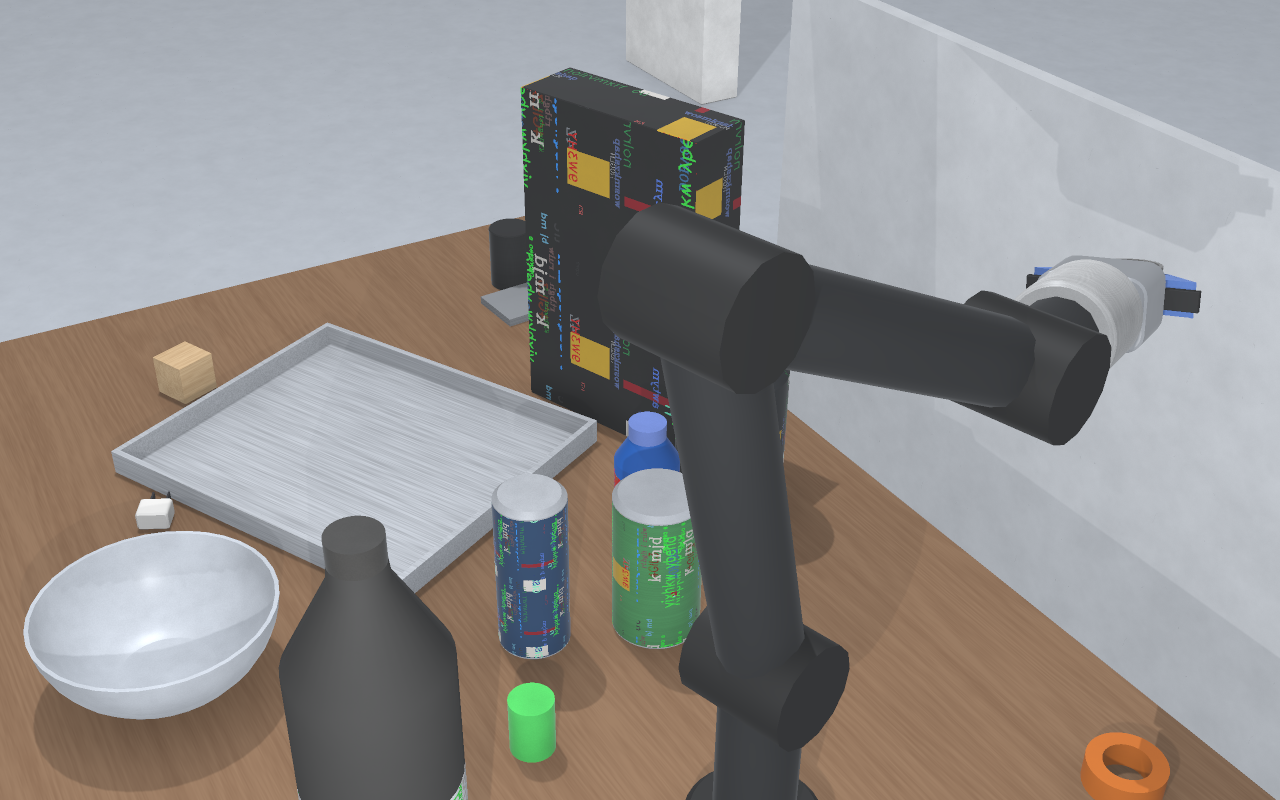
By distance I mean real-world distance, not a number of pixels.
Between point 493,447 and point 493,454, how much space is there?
1.1 cm

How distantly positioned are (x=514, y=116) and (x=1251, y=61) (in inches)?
83.38

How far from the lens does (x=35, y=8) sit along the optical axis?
178.42 inches

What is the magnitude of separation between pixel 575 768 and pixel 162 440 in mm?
533

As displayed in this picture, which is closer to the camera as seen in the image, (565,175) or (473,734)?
(473,734)

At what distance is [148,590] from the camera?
3.629ft

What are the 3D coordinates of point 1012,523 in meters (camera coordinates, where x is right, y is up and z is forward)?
(0.425, -0.141, 1.696)

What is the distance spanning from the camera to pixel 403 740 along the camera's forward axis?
721 mm

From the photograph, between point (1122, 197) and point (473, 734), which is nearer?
point (473, 734)

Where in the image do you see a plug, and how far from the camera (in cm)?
(155, 513), 120.2 cm

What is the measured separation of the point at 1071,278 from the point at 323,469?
2.198 ft

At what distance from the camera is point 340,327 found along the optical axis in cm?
144.9

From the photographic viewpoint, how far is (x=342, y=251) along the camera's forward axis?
3173 mm

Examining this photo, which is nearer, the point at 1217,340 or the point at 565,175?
the point at 565,175

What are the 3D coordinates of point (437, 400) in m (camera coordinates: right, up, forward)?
(-0.187, 0.000, 1.374)

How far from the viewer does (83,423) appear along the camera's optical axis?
1.34m

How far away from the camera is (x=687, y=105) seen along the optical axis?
47.22 inches

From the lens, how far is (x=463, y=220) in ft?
10.85

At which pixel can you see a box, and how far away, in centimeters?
(580, 210), 124.8 centimeters
